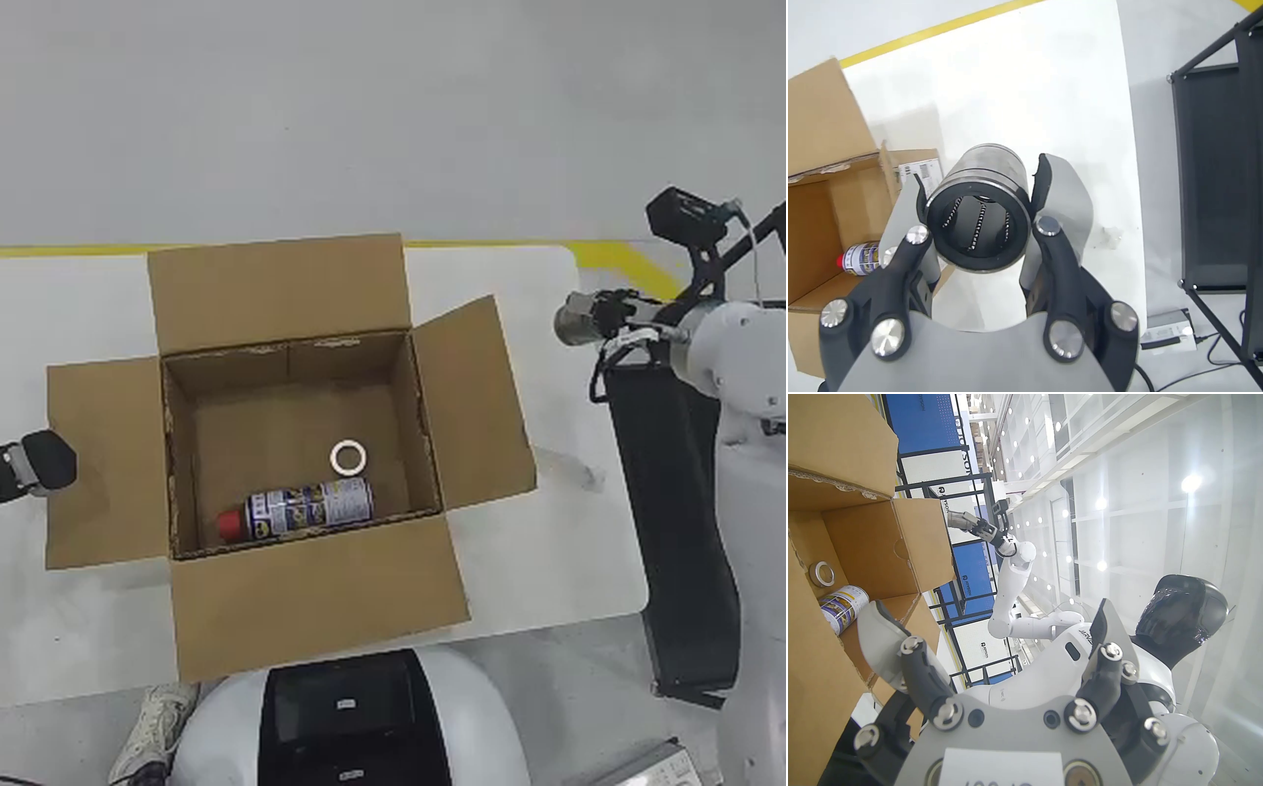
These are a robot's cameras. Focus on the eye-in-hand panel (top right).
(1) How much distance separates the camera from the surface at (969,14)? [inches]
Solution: approx. 37.0 inches
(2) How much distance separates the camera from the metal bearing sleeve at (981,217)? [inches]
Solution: approx. 4.9 inches
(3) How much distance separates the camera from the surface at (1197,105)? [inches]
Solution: approx. 36.3 inches
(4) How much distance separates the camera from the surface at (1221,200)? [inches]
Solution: approx. 37.3 inches
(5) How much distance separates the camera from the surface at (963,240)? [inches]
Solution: approx. 4.5 inches
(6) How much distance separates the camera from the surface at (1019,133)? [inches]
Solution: approx. 16.0 inches
